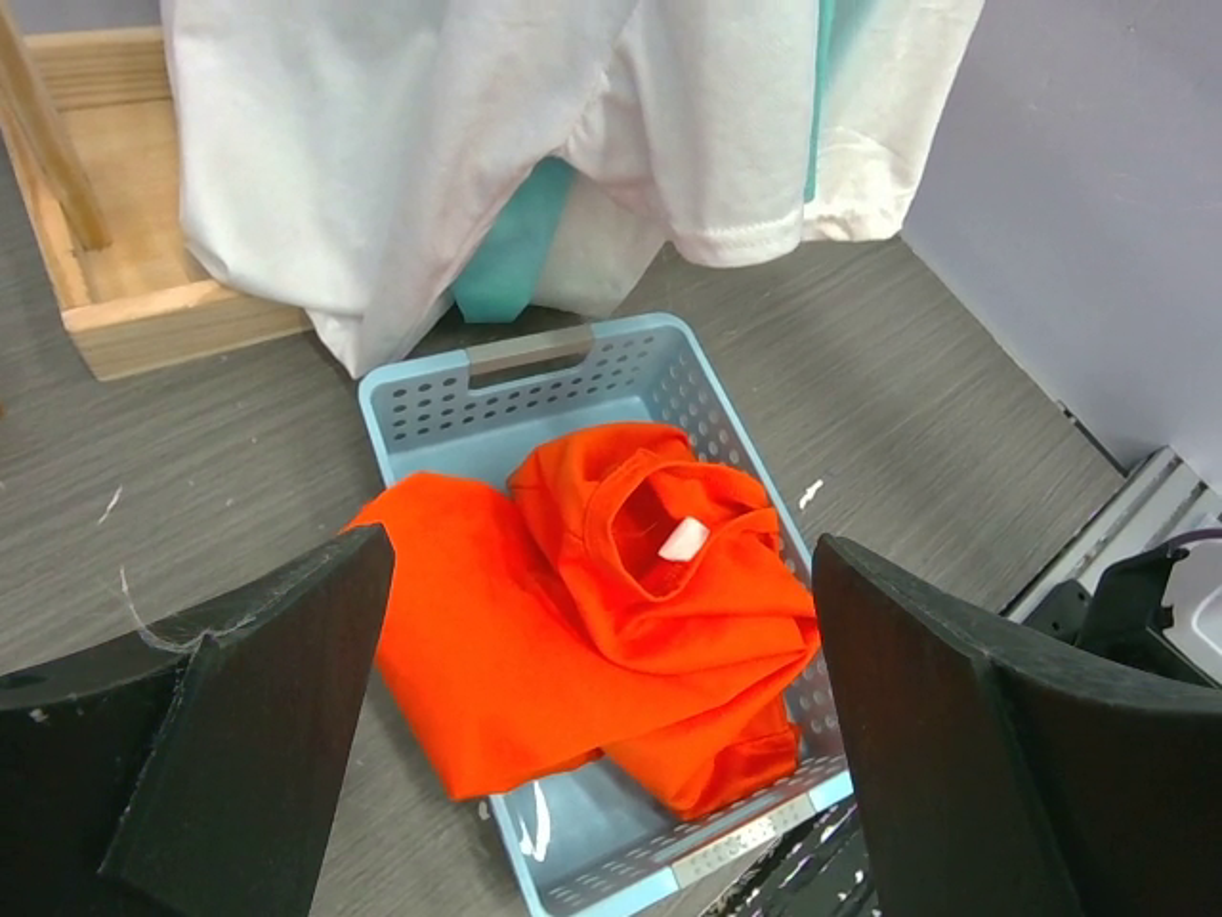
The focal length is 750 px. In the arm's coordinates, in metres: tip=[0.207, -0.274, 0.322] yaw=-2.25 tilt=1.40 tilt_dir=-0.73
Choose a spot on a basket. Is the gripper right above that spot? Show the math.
Basket: pixel (461, 411)
Spot straight below the gripper: (484, 721)
Gap right in the picture: about -0.022 m
Gap up in the picture: about 0.194 m
Picture right, in the arm's axes = (cos(yaw), sin(yaw)) = (cos(-2.25), sin(-2.25)) = (-0.628, -0.778)
Picture up, in the arm's axes = (-sin(yaw), cos(yaw)) = (0.778, -0.628)
Move = gap right * picture right + gap up * picture up = -0.022 * (-0.628, -0.778) + 0.194 * (0.778, -0.628) = (0.165, -0.105) m
Target = tip + move = (0.207, -0.274) + (0.165, -0.105) = (0.372, -0.379) m
Length of the move = sqrt(0.165^2 + (-0.105)^2) = 0.196 m
Lined up (within 0.02 m)? 0.196 >= 0.02, so no
